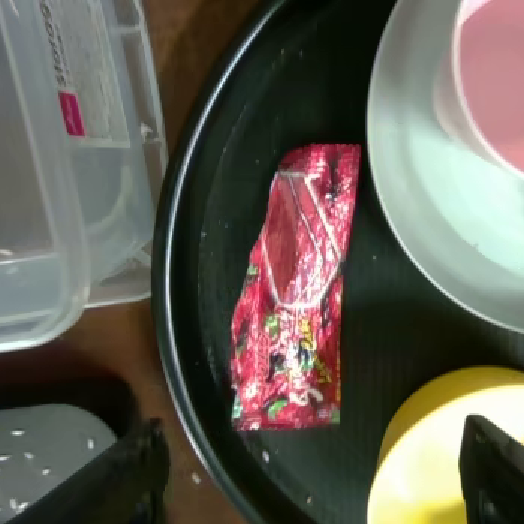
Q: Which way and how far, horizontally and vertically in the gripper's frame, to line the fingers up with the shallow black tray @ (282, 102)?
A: 0.6 inches left, then 1.7 inches up.
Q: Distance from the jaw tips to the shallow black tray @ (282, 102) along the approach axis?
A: 6.1 inches.
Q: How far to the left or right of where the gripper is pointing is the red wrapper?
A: 0.6 inches left.
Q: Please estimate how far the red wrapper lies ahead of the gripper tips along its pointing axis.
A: 4.7 inches.
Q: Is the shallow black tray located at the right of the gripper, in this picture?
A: No.
